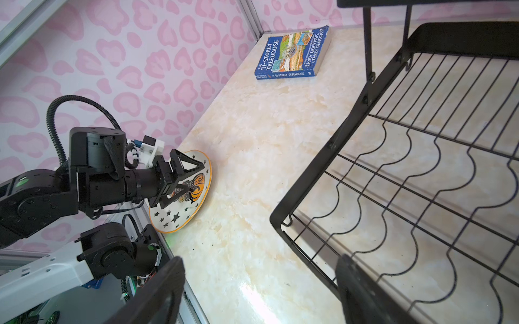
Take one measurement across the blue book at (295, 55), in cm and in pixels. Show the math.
Actual size ≈ 20.0 cm
Opposite edges: (258, 63), (327, 49)
Size in the image = √((327 − 258)² + (63 − 49)²) = 70 px
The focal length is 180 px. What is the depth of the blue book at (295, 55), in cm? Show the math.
Depth = focal length × actual size / size in the image = 180 × 20.0 / 70 = 51.4 cm
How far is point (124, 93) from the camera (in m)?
0.547
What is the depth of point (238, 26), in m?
0.702
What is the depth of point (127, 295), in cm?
42.5
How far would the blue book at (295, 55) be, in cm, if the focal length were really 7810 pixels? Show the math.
Depth = focal length × actual size / size in the image = 7810 × 20.0 / 70 = 2231.4 cm
